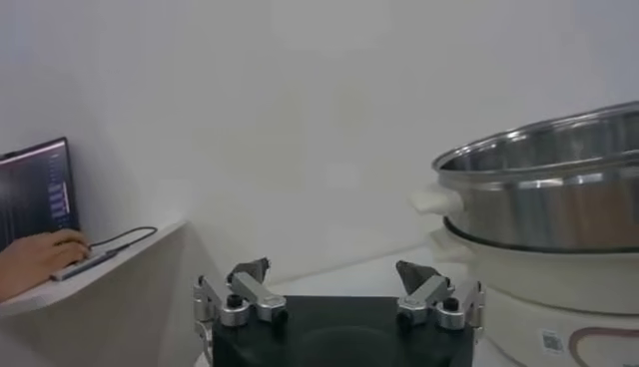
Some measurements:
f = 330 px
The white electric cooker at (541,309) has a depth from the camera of 0.288 meters.
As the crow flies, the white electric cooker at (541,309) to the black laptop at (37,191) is 0.950 meters.
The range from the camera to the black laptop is 0.731 meters.
